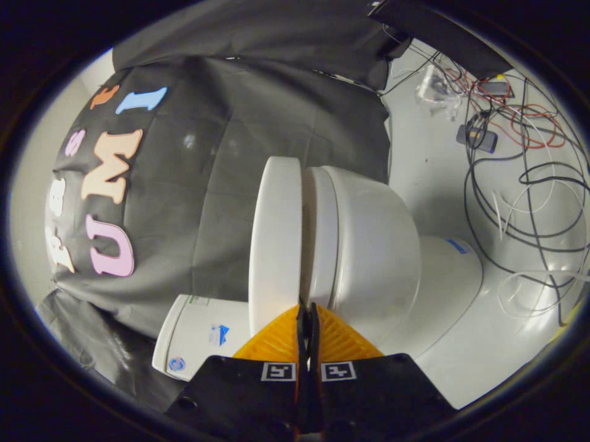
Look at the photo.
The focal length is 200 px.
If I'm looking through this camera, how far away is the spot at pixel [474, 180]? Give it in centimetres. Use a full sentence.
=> The spot at pixel [474, 180] is at a depth of 32.8 cm.
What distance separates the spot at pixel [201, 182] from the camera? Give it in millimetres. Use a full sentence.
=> Looking through the camera, the spot at pixel [201, 182] is about 669 mm away.
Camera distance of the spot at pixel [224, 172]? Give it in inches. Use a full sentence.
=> In this image, the depth of the spot at pixel [224, 172] is roughly 26.7 in.
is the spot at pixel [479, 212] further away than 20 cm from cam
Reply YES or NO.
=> YES
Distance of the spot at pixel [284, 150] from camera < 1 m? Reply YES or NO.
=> YES
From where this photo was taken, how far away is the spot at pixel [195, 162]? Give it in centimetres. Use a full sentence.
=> The spot at pixel [195, 162] has a depth from the camera of 65.7 cm.
